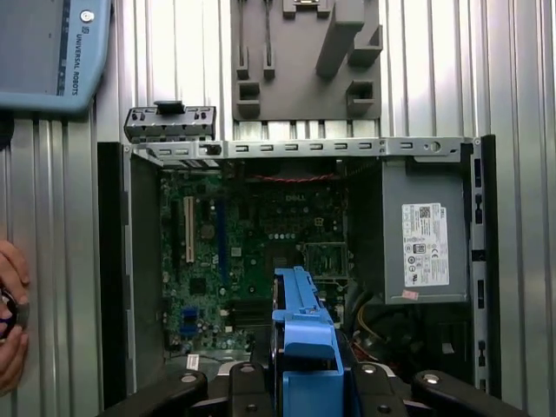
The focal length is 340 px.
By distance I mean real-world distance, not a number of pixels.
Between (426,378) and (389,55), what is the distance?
48.5cm

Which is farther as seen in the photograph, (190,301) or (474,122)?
(474,122)

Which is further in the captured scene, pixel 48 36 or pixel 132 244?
pixel 48 36

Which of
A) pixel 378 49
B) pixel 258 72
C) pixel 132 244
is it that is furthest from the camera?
pixel 258 72

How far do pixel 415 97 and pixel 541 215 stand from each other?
0.814 ft

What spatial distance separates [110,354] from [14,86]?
0.38 meters

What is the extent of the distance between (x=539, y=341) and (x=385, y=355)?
23.7cm

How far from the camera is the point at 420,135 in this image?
0.49 meters

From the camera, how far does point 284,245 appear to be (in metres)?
0.46

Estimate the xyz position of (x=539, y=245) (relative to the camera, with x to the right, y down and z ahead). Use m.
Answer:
(0.376, 0.046, 0.488)

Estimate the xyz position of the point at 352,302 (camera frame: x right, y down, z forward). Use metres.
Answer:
(0.101, 0.122, 0.467)

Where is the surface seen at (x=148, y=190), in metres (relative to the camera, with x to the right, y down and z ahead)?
(-0.149, -0.026, 0.392)

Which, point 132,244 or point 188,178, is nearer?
point 132,244

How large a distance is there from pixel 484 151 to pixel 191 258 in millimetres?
348

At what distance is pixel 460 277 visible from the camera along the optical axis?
0.32 metres

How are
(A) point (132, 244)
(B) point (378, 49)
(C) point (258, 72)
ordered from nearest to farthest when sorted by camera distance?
(A) point (132, 244)
(B) point (378, 49)
(C) point (258, 72)

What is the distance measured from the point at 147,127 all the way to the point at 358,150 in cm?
20.8

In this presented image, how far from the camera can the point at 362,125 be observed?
0.48 metres

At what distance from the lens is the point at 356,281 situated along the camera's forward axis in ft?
1.40

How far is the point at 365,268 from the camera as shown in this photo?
0.39 meters

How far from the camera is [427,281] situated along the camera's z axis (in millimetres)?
322

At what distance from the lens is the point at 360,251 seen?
0.40 m

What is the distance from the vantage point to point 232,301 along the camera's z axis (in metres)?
0.46
